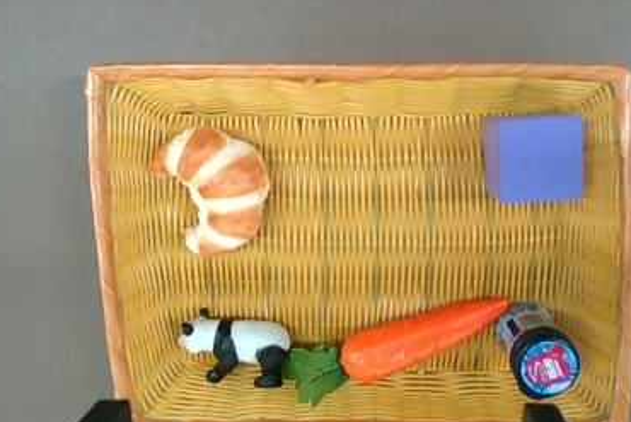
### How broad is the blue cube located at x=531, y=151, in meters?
0.070 m

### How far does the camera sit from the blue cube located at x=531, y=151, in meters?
0.472 m

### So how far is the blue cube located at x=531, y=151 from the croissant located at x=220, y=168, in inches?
8.9 in

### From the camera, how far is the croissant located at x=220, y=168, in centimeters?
48.8 cm

